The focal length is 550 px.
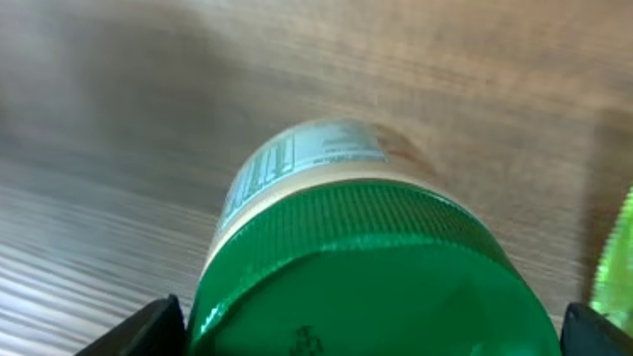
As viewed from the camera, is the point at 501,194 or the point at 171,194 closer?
the point at 501,194

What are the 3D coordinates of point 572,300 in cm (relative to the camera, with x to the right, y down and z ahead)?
(10.9, 5.2, 22.8)

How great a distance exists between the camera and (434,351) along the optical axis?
0.271 ft

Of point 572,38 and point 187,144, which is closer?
point 572,38

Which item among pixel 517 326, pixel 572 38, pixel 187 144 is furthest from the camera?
pixel 187 144

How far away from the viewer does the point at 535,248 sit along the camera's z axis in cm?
22.9

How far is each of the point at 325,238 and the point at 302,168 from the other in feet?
0.09

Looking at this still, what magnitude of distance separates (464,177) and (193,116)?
0.413 feet

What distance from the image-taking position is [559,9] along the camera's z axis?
8.32 inches

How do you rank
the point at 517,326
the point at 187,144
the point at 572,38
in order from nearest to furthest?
1. the point at 517,326
2. the point at 572,38
3. the point at 187,144

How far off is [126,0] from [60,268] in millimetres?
135

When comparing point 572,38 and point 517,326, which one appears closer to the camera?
point 517,326

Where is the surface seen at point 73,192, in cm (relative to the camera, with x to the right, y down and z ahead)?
(-11.7, 0.6, 28.0)

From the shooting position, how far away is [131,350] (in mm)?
79

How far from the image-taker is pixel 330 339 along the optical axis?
0.265ft

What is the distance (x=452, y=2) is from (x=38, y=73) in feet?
0.66

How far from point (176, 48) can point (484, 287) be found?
21.1cm

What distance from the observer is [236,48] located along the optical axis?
0.25 m

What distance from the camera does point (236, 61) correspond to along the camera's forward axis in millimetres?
250

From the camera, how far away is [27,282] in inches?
11.60

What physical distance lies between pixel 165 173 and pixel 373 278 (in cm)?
20.4

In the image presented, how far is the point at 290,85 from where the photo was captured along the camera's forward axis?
24.5 centimetres

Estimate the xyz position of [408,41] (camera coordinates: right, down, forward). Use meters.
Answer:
(0.040, -0.058, 0.229)
